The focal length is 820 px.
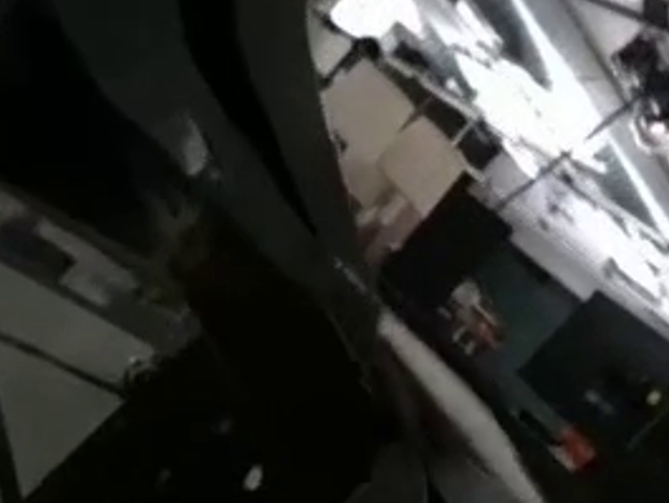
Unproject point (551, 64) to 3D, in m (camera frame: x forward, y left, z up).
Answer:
(4.755, -1.229, 1.045)

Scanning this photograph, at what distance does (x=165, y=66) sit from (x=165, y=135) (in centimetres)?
1.1

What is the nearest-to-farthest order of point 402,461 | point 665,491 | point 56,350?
point 402,461, point 665,491, point 56,350

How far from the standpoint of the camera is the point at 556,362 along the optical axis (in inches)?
109.73

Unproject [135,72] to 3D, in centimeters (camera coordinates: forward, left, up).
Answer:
(12.5, 3.0, 2.6)

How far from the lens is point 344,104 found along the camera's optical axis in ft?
8.251

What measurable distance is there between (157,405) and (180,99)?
9.33 inches

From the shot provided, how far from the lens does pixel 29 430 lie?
99.40 inches

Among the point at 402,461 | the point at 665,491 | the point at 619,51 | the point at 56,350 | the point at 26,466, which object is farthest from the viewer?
the point at 619,51

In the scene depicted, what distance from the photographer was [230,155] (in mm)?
135

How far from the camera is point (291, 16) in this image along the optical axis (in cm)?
14.4

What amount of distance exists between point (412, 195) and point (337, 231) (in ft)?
7.948

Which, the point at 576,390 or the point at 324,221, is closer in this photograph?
the point at 324,221

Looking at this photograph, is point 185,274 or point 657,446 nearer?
point 185,274

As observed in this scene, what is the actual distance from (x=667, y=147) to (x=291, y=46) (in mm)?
4880

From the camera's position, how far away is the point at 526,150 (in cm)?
486.4

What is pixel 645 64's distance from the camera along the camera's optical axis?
4.580 m

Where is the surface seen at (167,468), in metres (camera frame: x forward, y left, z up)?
(0.321, 0.067, -0.087)

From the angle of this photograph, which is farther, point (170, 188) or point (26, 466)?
point (26, 466)

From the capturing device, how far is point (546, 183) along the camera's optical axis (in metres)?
4.901

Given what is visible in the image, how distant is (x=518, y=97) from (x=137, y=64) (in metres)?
4.906

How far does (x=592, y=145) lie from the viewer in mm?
4802

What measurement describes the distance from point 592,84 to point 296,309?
4.949 m
